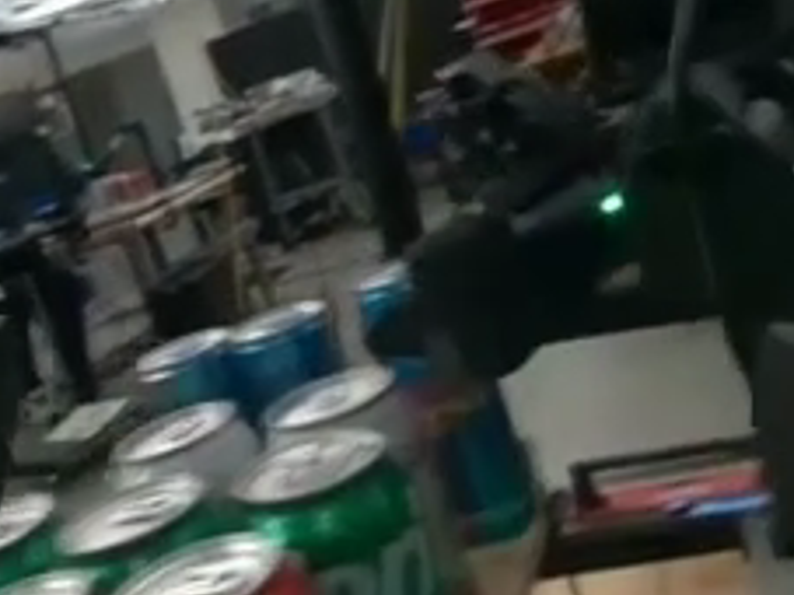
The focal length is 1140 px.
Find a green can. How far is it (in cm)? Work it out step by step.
Position in the image: (148, 516)
Edge pixels: (61, 566), (208, 493)
Span in the image = sqrt((208 - 61)**2 + (566 - 493)**2) = 164 px
Real span ~ 5.5 cm
Distance = focal length * real span / span in the image = 1140 * 5.5 / 164 = 38.2 cm
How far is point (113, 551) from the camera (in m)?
0.378
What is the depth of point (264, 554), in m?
0.328
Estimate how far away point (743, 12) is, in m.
0.416
